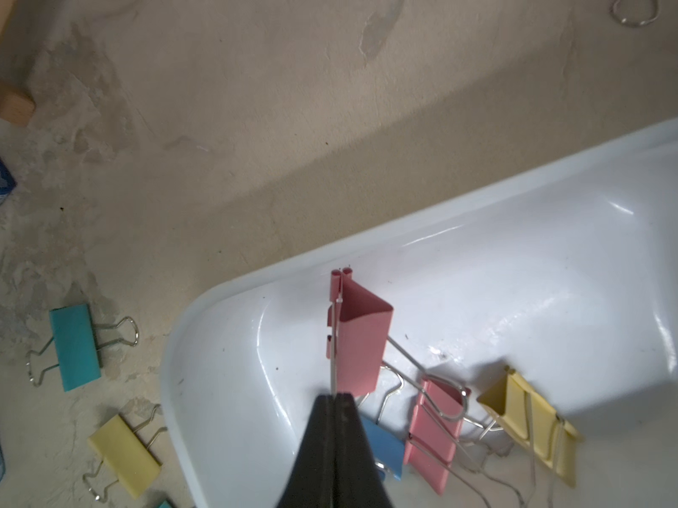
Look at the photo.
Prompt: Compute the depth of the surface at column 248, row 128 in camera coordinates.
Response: about 6.0 in

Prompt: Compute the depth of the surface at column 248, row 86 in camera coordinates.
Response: about 5.9 in

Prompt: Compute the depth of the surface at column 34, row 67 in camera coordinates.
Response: about 6.5 in

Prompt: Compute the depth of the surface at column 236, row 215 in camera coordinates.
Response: about 6.4 in

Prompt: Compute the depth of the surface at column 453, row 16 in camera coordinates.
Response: about 5.2 in

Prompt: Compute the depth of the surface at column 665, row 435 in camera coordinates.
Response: about 5.7 in

